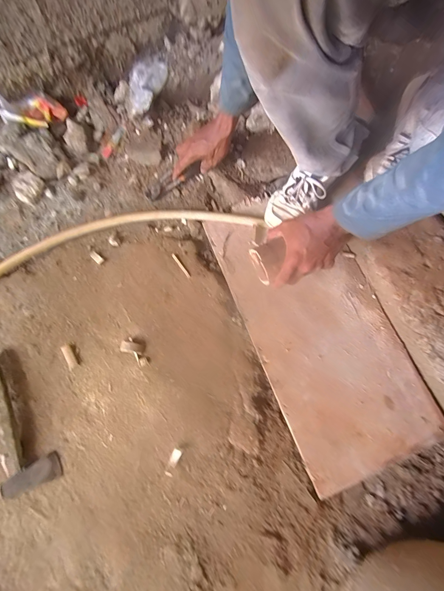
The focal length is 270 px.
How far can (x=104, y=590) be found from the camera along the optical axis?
1.558ft

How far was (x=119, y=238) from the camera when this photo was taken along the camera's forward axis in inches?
25.73

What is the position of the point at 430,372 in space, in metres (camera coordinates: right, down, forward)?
(0.422, 0.155, 0.556)

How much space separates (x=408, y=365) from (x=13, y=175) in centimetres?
103.0

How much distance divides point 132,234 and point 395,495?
790 millimetres

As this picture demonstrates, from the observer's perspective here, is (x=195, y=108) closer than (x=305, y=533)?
No

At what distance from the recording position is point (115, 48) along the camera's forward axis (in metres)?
0.688

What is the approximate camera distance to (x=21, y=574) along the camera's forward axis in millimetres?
476

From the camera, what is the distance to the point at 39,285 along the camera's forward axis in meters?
0.608

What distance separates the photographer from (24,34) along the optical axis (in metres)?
0.591

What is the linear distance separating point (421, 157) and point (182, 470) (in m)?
0.613

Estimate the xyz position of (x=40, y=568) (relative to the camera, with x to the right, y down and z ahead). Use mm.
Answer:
(-315, 476, 478)

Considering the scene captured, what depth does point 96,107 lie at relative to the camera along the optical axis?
2.254ft

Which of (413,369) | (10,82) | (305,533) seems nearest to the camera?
(305,533)

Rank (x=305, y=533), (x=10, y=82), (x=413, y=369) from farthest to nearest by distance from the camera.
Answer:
(x=10, y=82) > (x=413, y=369) > (x=305, y=533)

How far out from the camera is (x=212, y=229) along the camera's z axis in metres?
0.652

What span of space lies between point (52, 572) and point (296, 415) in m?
0.510

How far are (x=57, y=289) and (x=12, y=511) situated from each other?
0.416m

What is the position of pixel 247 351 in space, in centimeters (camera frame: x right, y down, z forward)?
(5.4, 11.9, 58.2)

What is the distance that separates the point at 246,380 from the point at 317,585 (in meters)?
0.375

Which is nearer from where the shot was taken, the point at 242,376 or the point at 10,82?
the point at 242,376

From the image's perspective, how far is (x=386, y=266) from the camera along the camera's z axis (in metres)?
0.573
